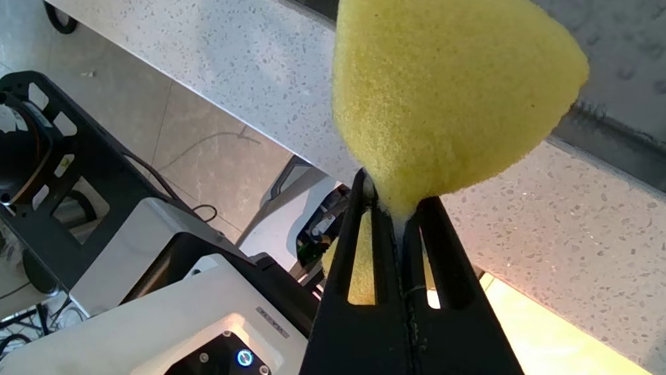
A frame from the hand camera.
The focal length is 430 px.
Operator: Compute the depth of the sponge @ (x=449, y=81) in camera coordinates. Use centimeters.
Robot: 8.9 cm.
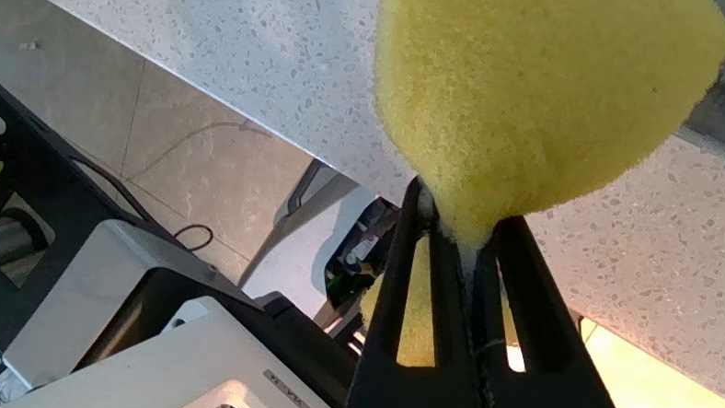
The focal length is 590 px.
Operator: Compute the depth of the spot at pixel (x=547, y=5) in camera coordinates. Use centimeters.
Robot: 8.7 cm.
